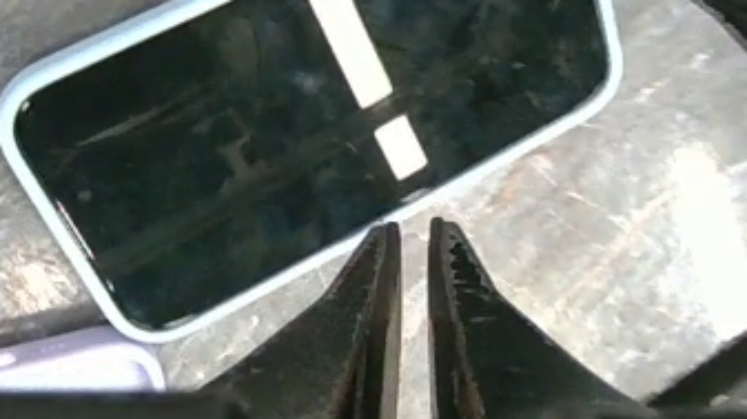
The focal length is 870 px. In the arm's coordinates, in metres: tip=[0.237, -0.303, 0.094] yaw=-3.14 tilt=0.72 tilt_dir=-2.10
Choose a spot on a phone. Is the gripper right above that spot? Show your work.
Phone: pixel (216, 145)
Where the gripper would land: (297, 139)
Gap right in the image ~ -0.020 m
Gap up in the image ~ 0.001 m
Image right, in the arm's axes = (cos(yaw), sin(yaw)) = (cos(-3.14), sin(-3.14)) = (-1.000, -0.002)
Image up, in the arm's axes = (-sin(yaw), cos(yaw)) = (0.002, -1.000)
Move = gap right * image right + gap up * image up = -0.020 * (-1.000, -0.002) + 0.001 * (0.002, -1.000) = (0.020, -0.001) m
New position = tip + move = (0.237, -0.303) + (0.020, -0.001) = (0.257, -0.304) m
Length of the move = sqrt(0.020**2 + (-0.001)**2) = 0.02002 m
Lined up (within 0.02 m)? 0.02002 >= 0.02, so no
